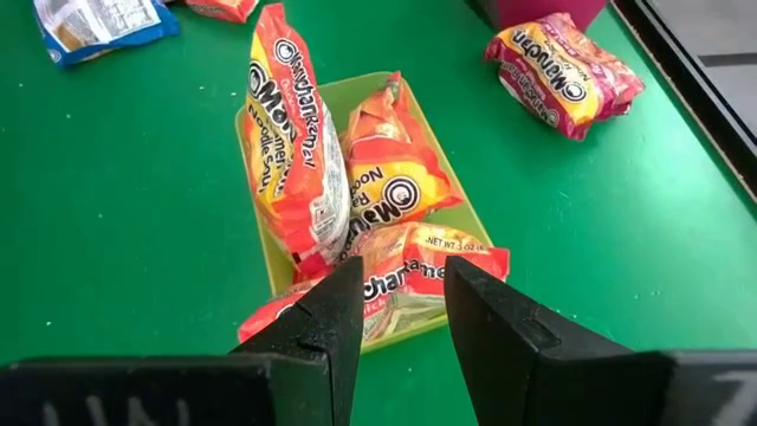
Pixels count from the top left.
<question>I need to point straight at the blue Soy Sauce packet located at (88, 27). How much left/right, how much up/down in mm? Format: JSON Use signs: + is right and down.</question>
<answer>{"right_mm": -295, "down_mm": -92}</answer>
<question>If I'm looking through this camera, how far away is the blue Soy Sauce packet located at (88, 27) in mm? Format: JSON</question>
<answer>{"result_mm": 374}</answer>
